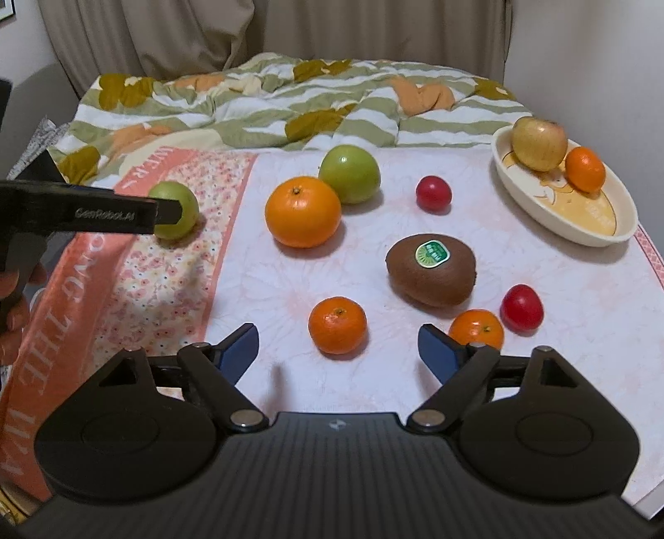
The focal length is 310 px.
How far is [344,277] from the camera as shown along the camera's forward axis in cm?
23.1

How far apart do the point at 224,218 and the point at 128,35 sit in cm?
138.4

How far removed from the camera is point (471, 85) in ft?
2.899

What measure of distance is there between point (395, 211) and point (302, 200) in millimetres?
93

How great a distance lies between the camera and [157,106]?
773 mm

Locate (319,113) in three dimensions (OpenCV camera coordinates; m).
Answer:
(-0.045, -0.361, 0.717)

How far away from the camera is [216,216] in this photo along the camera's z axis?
27.9 centimetres

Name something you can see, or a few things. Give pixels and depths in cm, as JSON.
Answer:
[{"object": "small mandarin", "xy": [337, 325], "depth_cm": 17.8}, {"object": "kiwi", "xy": [431, 268], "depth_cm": 18.8}, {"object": "cream oval dish", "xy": [598, 236], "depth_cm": 20.4}, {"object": "yellow apple", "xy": [538, 143], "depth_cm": 27.1}]

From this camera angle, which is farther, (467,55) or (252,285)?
(467,55)

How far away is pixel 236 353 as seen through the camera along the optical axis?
11.1cm

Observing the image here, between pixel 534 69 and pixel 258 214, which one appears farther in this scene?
pixel 534 69

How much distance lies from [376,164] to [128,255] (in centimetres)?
24.9

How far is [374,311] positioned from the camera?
0.213m

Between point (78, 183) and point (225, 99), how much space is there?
522 millimetres

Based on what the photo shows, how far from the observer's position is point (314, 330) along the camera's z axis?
18.2 centimetres

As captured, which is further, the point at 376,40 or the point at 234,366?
the point at 376,40

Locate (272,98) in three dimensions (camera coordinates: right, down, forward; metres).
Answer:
(-0.203, -0.500, 0.866)

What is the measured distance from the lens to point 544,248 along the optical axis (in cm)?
24.3
